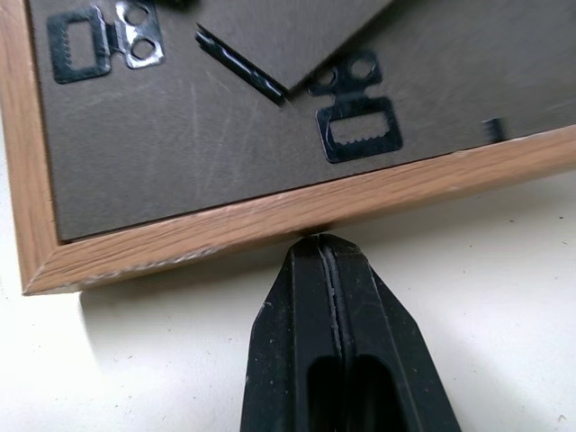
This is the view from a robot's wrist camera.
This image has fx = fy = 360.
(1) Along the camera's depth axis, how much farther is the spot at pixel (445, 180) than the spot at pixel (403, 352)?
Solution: 0.027 m
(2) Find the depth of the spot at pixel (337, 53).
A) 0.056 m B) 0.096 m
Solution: B
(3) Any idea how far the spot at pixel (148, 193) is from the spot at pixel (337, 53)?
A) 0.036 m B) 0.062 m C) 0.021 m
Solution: B
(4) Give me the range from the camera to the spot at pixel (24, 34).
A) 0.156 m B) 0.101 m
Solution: B
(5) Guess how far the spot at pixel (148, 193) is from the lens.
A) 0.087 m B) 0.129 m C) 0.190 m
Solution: A
